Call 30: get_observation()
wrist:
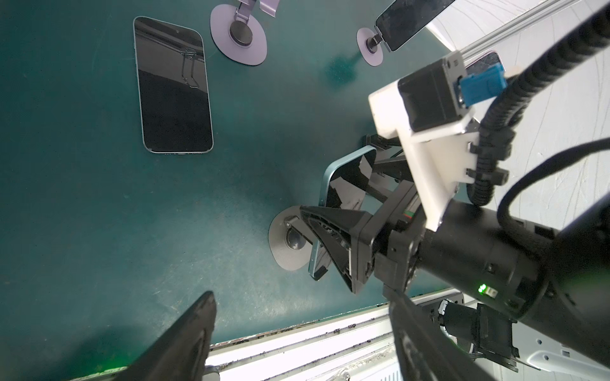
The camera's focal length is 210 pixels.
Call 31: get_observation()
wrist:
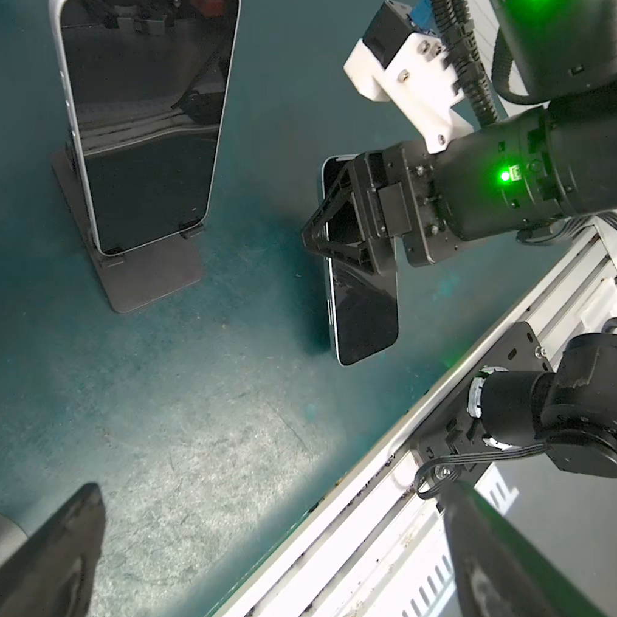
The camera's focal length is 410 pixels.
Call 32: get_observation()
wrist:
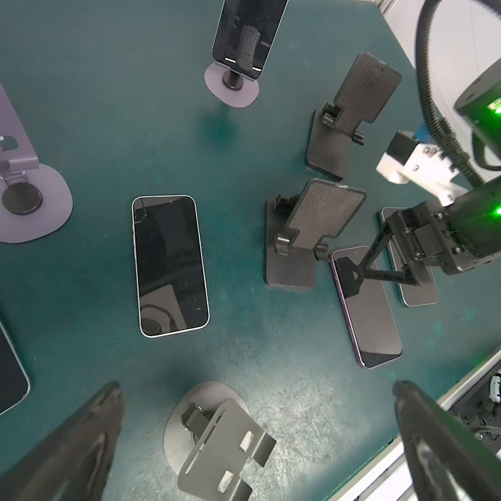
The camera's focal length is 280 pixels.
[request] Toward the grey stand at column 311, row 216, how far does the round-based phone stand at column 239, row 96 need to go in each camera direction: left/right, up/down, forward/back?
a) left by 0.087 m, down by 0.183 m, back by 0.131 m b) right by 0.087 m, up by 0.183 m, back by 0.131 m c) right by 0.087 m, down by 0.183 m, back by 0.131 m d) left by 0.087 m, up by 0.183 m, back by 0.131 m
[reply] c
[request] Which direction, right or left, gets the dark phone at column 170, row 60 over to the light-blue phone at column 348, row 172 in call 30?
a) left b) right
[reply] b
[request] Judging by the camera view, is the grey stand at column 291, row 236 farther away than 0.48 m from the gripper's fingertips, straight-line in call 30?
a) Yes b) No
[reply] b
